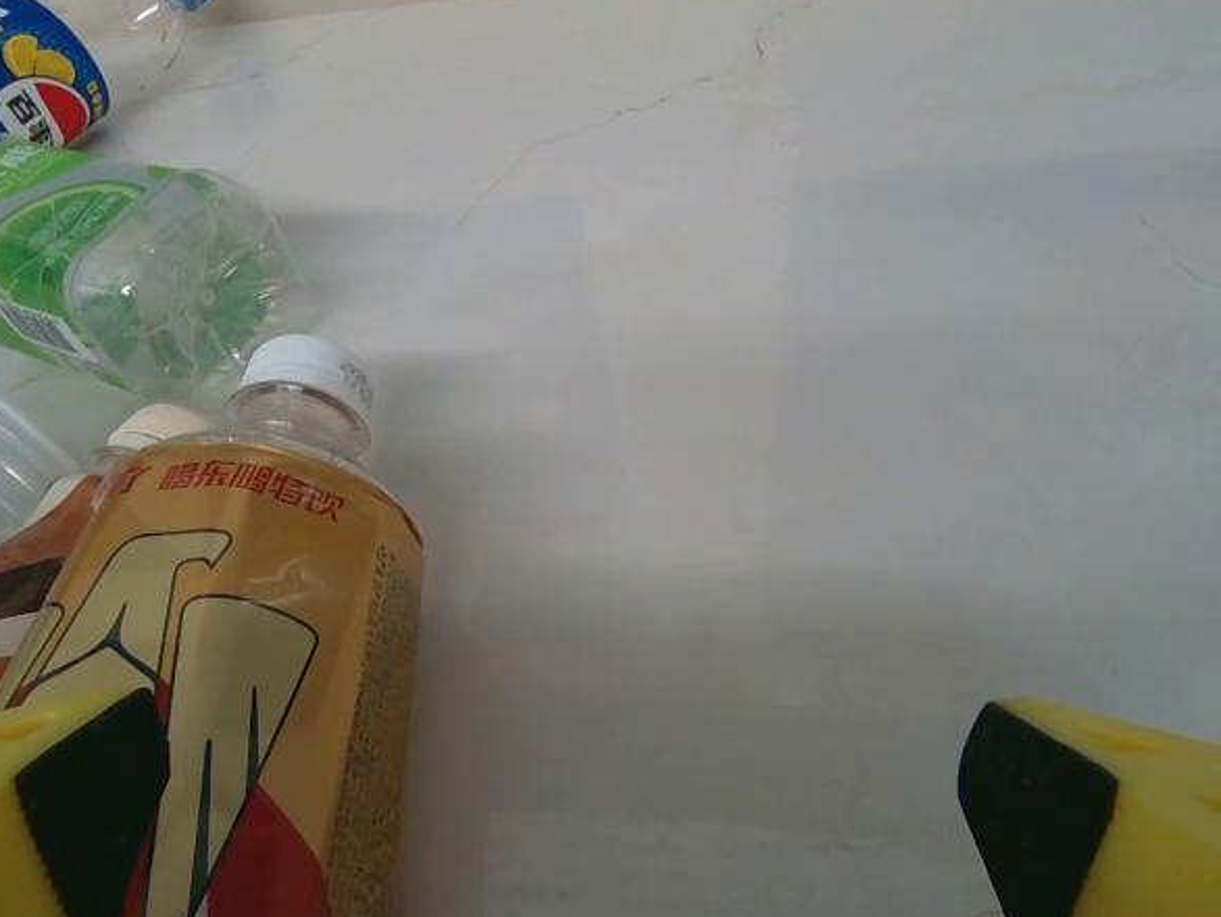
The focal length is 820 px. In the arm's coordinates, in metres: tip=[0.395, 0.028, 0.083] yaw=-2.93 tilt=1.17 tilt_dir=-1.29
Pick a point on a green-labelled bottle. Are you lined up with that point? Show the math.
Green-labelled bottle: at (96, 253)
Where the gripper would land if lowered straight down: (618, 877)
Error right in the image ≈ -0.122 m
Error up in the image ≈ 0.135 m
Image right, in the arm's axes = (cos(yaw), sin(yaw)) = (cos(-2.93), sin(-2.93)) = (-0.978, -0.210)
Image up, in the arm's axes = (-sin(yaw), cos(yaw)) = (0.210, -0.978)
Move = error right × image right + error up × image up = -0.122 × (-0.978, -0.210) + 0.135 × (0.210, -0.978) = (0.148, -0.106) m
New position = tip + move = (0.395, 0.028) + (0.148, -0.106) = (0.543, -0.078) m
Length of the move = √(0.148² + (-0.106)²) = 0.182 m
Lined up (within 0.02 m)? 0.182 ≥ 0.02, so no
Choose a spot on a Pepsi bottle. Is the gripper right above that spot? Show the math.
Pepsi bottle: at (11, 67)
Where the gripper would land if lowered straight down: (618, 877)
Error right in the image ≈ -0.224 m
Error up in the image ≈ 0.281 m
Image right, in the arm's axes = (cos(yaw), sin(yaw)) = (cos(-2.93), sin(-2.93)) = (-0.978, -0.210)
Image up, in the arm's axes = (-sin(yaw), cos(yaw)) = (0.210, -0.978)
Move = error right × image right + error up × image up = -0.224 × (-0.978, -0.210) + 0.281 × (0.210, -0.978) = (0.278, -0.228) m
New position = tip + move = (0.395, 0.028) + (0.278, -0.228) = (0.673, -0.200) m
Length of the move = √(0.278² + (-0.228)²) = 0.360 m
Lined up (within 0.02 m)? 0.360 ≥ 0.02, so no
